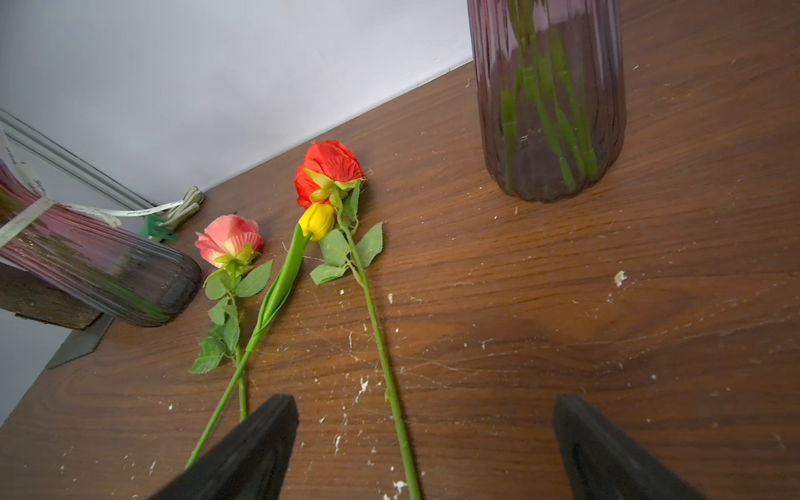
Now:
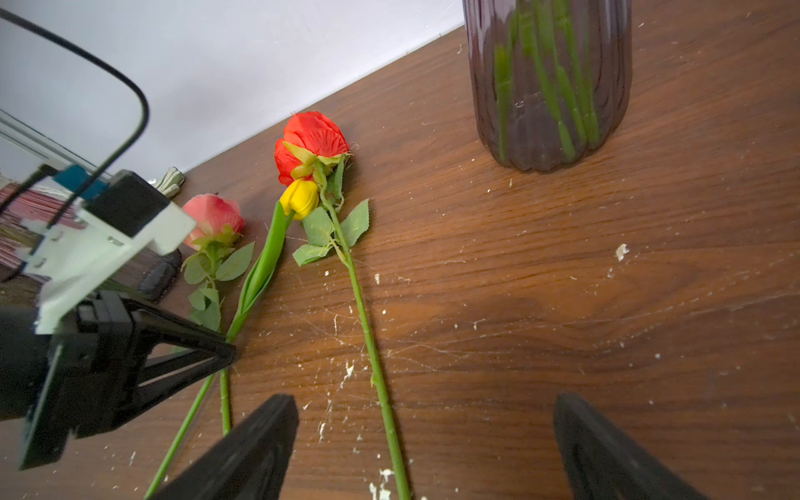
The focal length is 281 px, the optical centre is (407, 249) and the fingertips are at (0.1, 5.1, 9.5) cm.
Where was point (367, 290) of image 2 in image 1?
[381, 309]
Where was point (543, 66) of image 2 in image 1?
[545, 109]
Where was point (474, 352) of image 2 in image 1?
[483, 370]
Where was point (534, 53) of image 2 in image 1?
[536, 99]
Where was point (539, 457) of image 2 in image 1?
[544, 471]
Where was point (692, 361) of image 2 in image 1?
[685, 383]
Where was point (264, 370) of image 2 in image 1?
[282, 384]
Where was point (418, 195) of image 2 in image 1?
[429, 219]
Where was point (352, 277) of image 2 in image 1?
[367, 296]
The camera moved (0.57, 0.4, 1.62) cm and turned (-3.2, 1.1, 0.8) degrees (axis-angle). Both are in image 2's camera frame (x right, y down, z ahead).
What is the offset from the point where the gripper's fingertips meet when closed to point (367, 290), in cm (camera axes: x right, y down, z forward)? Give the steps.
Match in image 1: (381, 309)
Lens distortion: small, but non-square pixels can throw off triangulation
Depth: about 23.1 cm
Right of the camera: about -3.3 cm
Down from the camera: about 3.2 cm
From the fingertips = (right, down, depth) - fingertips = (-3.3, 3.2, 23.1) - (0.1, 5.1, 9.5) = (-3.4, -1.9, 13.6) cm
Between the fingers? no
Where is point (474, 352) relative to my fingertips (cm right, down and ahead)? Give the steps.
Match in image 1: (483, 370)
Lens distortion: small
Without the rotation = (483, 370) rotated by (3.2, -1.1, -0.8) degrees = (477, 350)
Disparity in x = 477 - 474 = 3 px, too small to triangulate
Depth: about 17.0 cm
Right of the camera: about 4.0 cm
Down from the camera: about 5.8 cm
From the fingertips = (right, down, depth) - fingertips = (4.0, 5.8, 17.0) - (0.1, 5.1, 9.5) = (3.9, 0.7, 7.5) cm
Between the fingers? no
